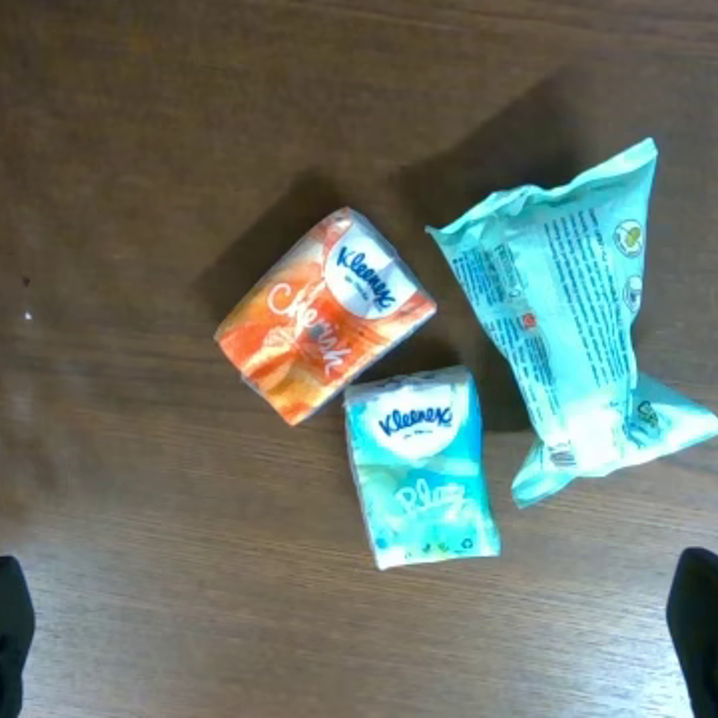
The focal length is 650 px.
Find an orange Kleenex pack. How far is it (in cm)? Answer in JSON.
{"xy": [338, 302], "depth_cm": 25.1}
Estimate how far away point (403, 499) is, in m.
0.257
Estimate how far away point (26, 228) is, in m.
0.280
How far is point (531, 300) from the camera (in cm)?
21.7
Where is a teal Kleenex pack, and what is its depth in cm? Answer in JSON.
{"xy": [413, 415], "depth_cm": 25.1}
